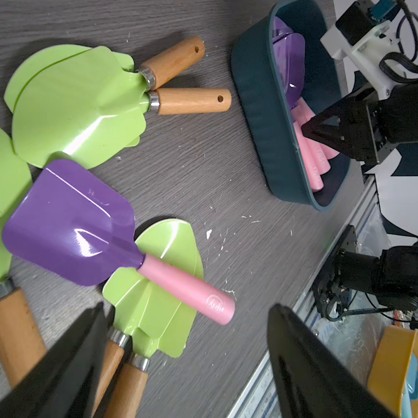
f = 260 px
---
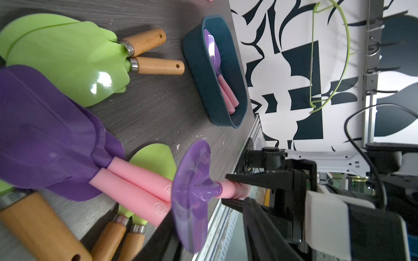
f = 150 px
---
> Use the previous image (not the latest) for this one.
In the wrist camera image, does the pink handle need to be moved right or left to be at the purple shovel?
left
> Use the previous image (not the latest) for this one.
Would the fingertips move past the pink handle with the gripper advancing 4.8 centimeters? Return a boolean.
false
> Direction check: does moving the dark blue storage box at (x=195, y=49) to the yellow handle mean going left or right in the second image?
left
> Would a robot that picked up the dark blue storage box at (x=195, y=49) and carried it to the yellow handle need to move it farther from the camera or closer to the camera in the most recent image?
closer
